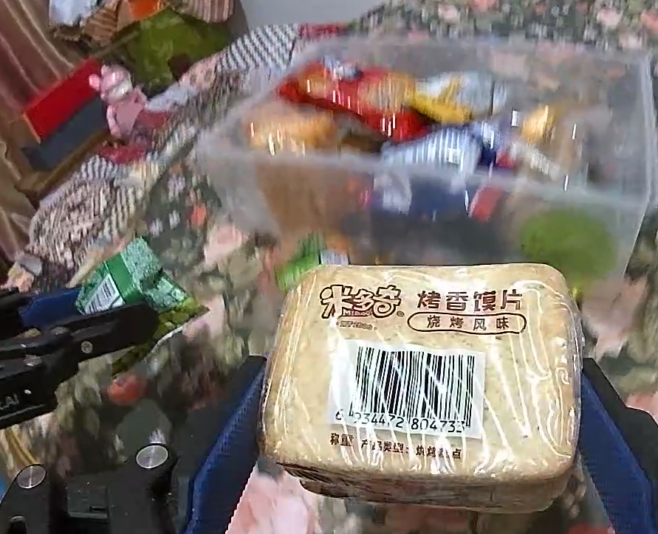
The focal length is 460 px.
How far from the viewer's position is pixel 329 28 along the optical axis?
0.992m

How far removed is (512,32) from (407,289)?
0.573m

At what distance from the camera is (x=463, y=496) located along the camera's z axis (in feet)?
0.301

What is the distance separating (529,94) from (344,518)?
0.287 metres

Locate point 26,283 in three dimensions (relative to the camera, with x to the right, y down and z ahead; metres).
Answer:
(-0.631, 0.039, 0.793)

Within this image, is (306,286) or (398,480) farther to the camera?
(306,286)

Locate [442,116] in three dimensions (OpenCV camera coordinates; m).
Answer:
(0.065, -0.088, 0.252)

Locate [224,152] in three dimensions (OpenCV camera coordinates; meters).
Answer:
(-0.063, -0.067, 0.261)

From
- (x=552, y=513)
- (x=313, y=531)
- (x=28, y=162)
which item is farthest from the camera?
(x=28, y=162)

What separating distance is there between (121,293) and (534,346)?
171 mm

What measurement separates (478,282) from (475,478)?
0.151 feet

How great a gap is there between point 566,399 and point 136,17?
171.4 centimetres

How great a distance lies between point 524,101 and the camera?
288 millimetres

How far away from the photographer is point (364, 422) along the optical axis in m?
0.095

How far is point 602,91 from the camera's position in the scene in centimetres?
24.8

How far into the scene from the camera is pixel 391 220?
0.779 ft

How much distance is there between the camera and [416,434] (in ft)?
0.296

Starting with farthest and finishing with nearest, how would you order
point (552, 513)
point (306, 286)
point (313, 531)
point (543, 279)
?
point (313, 531) → point (552, 513) → point (306, 286) → point (543, 279)

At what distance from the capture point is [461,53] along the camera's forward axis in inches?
11.37

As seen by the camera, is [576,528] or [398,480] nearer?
[398,480]

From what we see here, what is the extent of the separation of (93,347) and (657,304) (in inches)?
10.30

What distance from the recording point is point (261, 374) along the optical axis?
112mm

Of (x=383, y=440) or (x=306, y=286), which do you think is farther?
(x=306, y=286)
